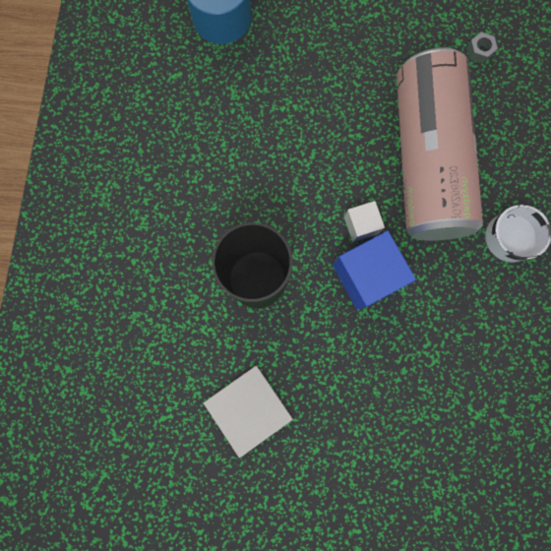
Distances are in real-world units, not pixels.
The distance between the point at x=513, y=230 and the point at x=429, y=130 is 11.1 cm.
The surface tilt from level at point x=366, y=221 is 0 degrees.
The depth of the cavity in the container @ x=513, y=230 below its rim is 1.7 cm.
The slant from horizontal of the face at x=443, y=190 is 18 degrees.
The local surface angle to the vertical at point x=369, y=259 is 90 degrees.
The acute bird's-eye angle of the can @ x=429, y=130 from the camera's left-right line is 89 degrees.
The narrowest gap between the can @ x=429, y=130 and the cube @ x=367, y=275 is 1.8 cm.
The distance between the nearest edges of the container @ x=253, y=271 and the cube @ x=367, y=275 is 3.7 cm.
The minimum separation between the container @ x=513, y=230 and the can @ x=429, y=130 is 1.6 cm.
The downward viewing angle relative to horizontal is 82 degrees.
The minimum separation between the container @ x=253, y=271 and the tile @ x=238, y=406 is 4.4 cm.
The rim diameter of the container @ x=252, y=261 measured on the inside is 4.6 cm.
